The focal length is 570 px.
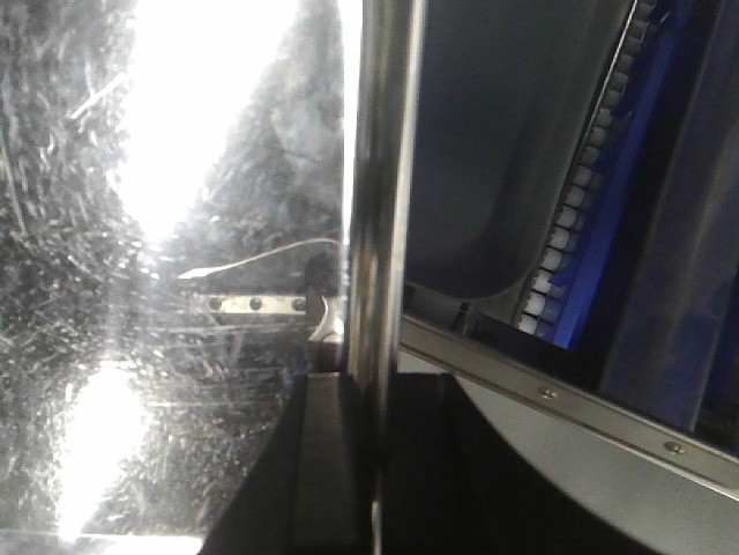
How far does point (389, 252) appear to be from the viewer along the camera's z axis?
0.114 metres

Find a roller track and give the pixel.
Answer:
(577, 197)

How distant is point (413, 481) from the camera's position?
7.9 centimetres

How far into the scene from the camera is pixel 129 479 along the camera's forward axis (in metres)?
0.148

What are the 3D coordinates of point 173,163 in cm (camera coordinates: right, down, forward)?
(-4.5, -2.2, 13.2)

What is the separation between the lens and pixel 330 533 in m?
0.070

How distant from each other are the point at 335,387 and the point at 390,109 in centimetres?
5.6

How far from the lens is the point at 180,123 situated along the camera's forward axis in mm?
131

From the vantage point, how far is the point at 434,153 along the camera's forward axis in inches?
9.87

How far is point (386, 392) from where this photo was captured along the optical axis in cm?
10.1

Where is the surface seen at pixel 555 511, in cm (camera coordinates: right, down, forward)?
(2.2, 3.0, 6.8)

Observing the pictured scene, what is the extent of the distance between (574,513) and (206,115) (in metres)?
0.108

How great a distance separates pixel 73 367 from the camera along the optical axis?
14.4cm

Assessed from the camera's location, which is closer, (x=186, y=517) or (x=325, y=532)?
(x=325, y=532)

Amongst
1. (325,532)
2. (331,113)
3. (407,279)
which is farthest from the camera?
(407,279)

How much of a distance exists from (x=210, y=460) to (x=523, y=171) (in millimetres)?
172

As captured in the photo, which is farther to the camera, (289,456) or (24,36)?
(24,36)

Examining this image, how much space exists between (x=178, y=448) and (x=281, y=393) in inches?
1.16
